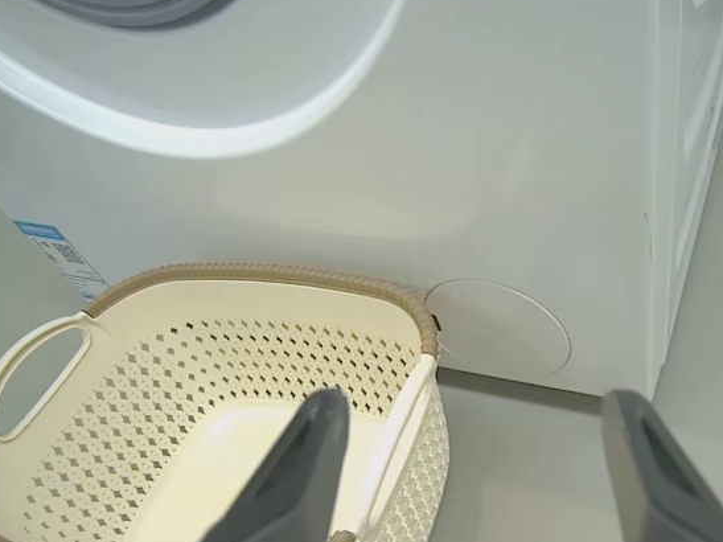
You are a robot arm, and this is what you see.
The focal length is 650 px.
> Say how much deeper the blue label at pixel (52, 245) sits than the round service cover at pixel (496, 327).
(a) 379 mm
(b) 206 mm
b
> Compute the norm of the vector from the round service cover at pixel (496, 327) to the basket at pixel (184, 365).
(a) 251 mm
(b) 1056 mm
(c) 515 mm
a
> Which object, the washing machine at pixel (461, 139) or the surface at (224, 225), has more distance to the camera?
(a) the washing machine at pixel (461, 139)
(b) the surface at (224, 225)
b
> How far off is the basket at pixel (184, 365) from whoever took this picture?
(a) 265 mm
(b) 522 mm
b
> What distance is the surface at (325, 120) from the camera at?
(a) 602 mm
(b) 354 mm
b
> Say whether the surface at (235, 467) is located less than 910 mm from the camera that shot this.
(a) Yes
(b) No
a
> How far away does the surface at (241, 337) sit from the point where this was shot?
(a) 503 mm
(b) 325 mm
a
